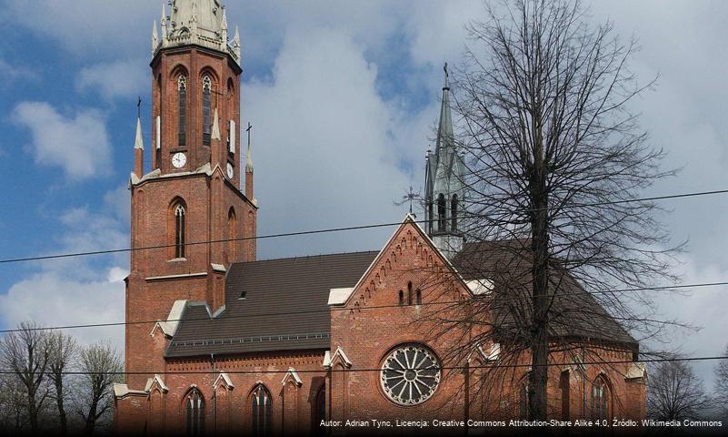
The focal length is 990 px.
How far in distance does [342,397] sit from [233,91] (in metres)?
23.8

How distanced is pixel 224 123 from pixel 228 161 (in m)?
2.16

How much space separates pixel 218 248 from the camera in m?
52.1

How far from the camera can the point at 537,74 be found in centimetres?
2483

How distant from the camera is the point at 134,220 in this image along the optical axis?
2099 inches

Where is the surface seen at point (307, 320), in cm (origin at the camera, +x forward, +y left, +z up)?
(4753, 271, -491)

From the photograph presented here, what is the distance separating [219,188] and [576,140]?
31.3 m

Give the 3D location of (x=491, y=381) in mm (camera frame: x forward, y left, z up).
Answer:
(24281, -3124, -3983)

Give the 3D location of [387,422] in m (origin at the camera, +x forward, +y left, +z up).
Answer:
(39.00, -0.93, -8.05)

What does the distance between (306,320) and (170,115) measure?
587 inches

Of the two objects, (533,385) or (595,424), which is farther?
(595,424)

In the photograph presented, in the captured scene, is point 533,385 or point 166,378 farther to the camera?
point 166,378

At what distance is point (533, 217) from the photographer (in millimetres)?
24094

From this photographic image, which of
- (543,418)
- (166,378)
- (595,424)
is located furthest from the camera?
(166,378)

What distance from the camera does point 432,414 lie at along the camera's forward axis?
126 feet

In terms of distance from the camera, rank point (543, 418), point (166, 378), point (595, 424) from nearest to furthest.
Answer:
point (543, 418), point (595, 424), point (166, 378)

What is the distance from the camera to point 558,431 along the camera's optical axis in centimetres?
2797

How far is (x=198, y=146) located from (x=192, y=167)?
49.0 inches

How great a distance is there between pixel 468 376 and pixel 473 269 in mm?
11640

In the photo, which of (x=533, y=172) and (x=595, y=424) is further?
(x=595, y=424)

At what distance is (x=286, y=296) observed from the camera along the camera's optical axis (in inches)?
1960

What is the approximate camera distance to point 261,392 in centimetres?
4703

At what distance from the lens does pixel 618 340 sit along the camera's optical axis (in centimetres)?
2392
